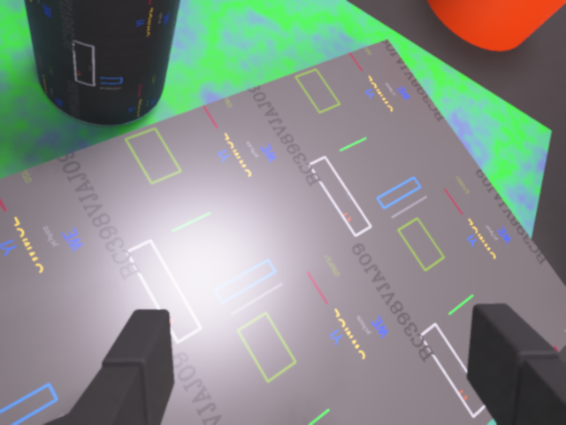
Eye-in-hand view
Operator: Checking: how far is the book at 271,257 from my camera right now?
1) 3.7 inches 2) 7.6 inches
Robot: 2)
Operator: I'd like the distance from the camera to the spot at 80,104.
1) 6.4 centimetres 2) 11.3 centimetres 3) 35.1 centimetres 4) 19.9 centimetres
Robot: 4)
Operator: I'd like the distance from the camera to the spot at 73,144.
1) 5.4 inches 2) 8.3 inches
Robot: 2)
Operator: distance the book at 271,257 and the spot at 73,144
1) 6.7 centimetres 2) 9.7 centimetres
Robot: 2)
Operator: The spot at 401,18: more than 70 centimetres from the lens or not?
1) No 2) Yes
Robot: 1)
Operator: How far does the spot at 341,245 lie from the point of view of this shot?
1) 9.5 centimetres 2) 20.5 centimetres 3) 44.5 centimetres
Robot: 2)
